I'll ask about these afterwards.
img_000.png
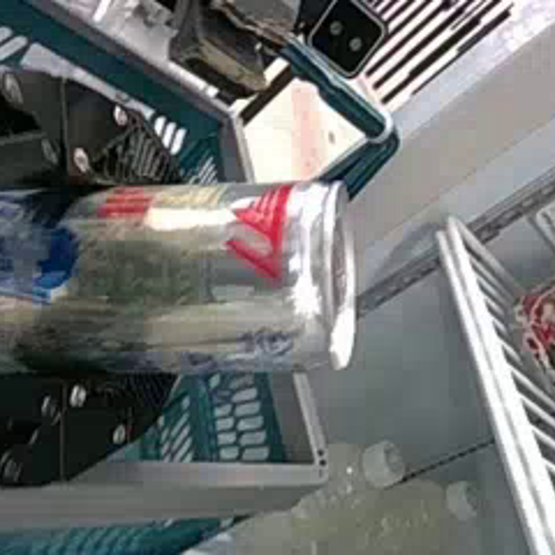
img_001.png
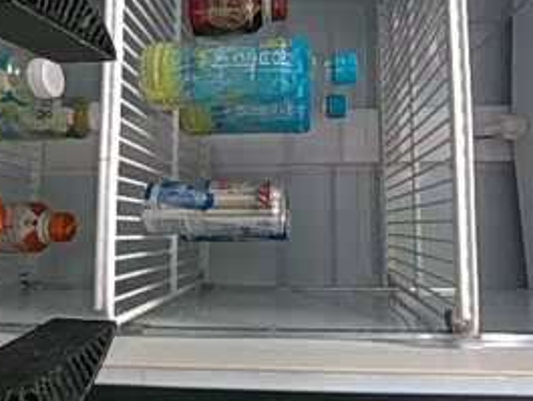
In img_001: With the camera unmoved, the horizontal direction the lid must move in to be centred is right.
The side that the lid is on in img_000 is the right.
